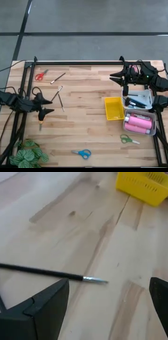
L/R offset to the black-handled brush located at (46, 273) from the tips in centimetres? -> 7.1 cm left, more or less.
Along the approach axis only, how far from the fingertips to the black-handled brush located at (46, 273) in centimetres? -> Still 7.2 cm.
